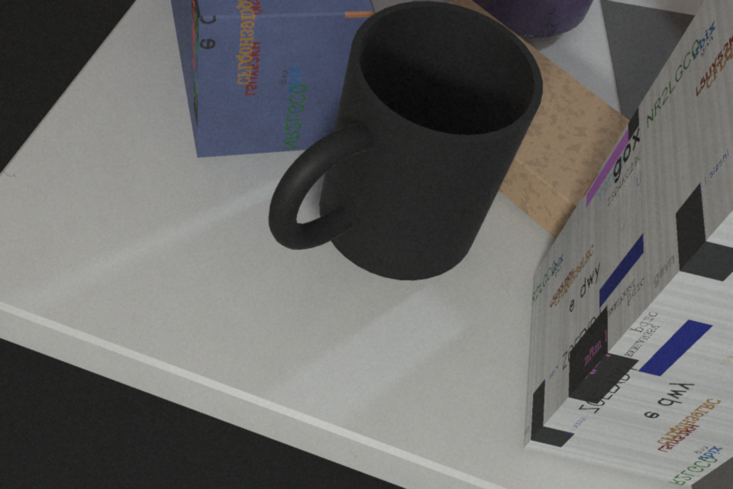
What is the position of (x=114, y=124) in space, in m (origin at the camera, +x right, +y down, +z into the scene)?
(-0.108, -0.051, 0.358)

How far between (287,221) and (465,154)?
0.210 feet

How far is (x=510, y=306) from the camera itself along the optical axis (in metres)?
0.340

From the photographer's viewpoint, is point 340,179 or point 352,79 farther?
point 340,179

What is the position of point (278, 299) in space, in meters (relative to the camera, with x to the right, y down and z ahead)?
(-0.034, 0.021, 0.323)

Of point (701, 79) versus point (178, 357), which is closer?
point (701, 79)

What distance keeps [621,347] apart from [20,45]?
1.268 m

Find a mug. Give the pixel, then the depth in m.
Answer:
(402, 165), 0.283 m

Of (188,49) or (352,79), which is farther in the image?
(188,49)

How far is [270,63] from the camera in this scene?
0.319 meters

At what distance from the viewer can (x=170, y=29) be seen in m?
0.396

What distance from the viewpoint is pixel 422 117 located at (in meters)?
0.353

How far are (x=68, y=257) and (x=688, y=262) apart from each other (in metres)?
0.223

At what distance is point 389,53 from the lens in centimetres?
31.8

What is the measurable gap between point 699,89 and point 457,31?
11.5cm

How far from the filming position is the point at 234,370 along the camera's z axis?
0.303m

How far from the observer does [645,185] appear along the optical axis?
0.244m

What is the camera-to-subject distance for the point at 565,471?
303mm
